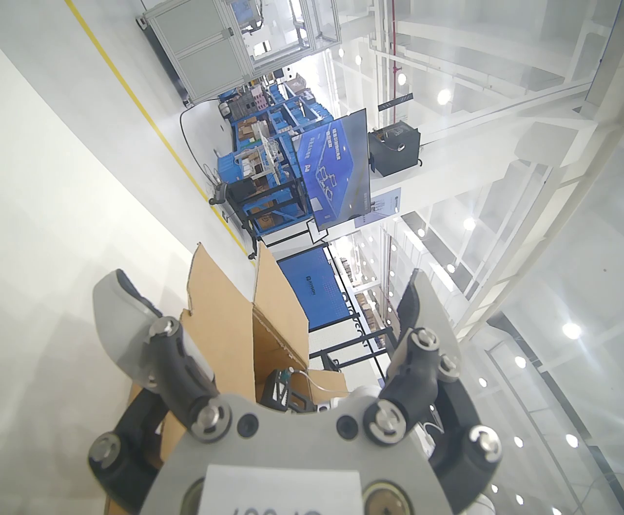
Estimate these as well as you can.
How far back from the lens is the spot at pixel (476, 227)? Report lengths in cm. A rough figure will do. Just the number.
454
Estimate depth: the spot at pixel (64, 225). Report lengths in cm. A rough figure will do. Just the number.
24
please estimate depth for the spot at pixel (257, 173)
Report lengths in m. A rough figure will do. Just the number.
3.08
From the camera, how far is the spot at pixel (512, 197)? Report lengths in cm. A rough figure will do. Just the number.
395
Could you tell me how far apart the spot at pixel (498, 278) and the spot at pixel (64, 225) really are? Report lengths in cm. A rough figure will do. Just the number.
581
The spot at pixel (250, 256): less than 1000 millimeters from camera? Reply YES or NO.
NO
